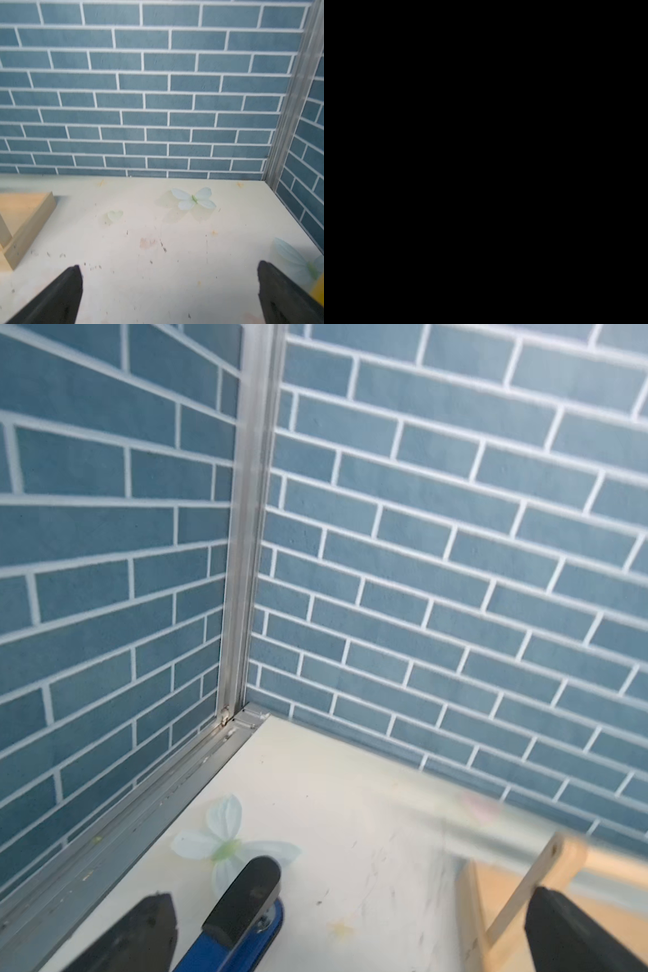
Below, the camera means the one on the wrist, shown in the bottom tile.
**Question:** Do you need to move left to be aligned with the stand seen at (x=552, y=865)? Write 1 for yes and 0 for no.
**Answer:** 0

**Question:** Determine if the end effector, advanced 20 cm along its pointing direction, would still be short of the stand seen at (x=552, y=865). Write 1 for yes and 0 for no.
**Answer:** 0

